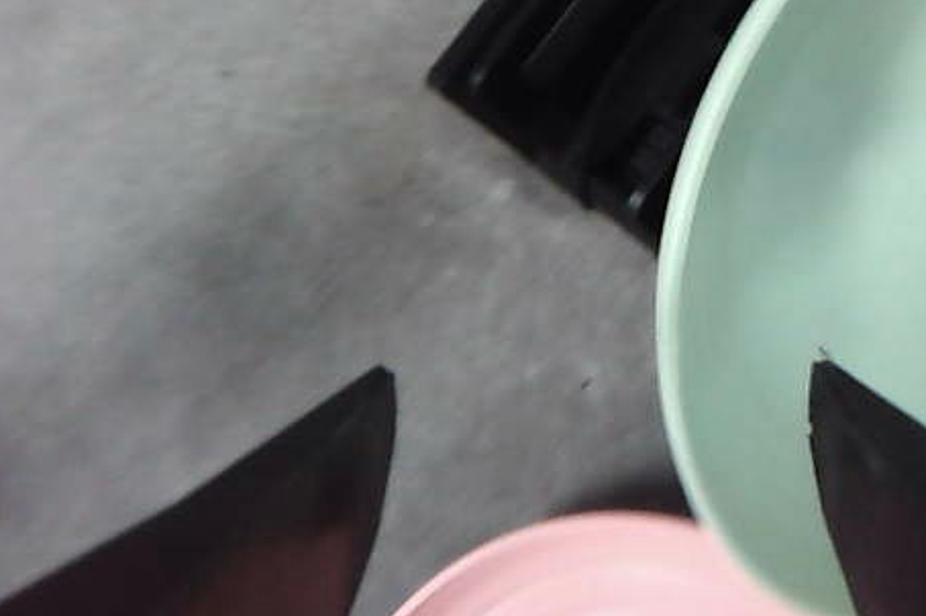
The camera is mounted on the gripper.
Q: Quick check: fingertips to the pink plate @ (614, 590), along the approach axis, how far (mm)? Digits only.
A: 119
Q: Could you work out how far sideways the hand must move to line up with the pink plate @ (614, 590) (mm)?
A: 5 right
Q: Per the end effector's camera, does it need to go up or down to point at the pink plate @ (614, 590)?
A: down
